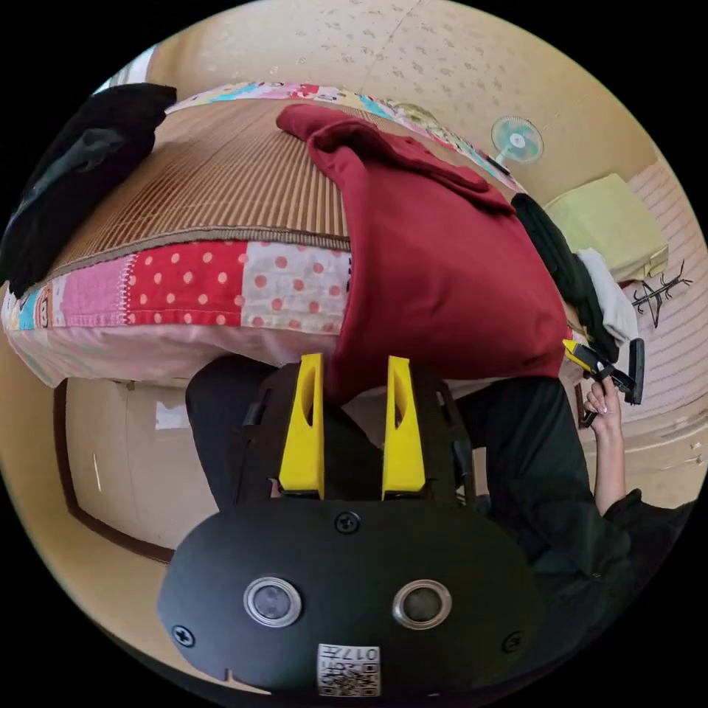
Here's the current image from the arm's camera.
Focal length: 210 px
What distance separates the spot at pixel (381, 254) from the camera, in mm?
Around 148mm
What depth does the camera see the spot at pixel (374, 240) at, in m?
Around 0.145m
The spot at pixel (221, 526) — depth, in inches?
Around 1.6in
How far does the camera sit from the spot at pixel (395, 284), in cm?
Around 15.7cm
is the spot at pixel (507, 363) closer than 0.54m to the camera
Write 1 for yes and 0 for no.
1
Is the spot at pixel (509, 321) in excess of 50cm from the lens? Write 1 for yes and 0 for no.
0
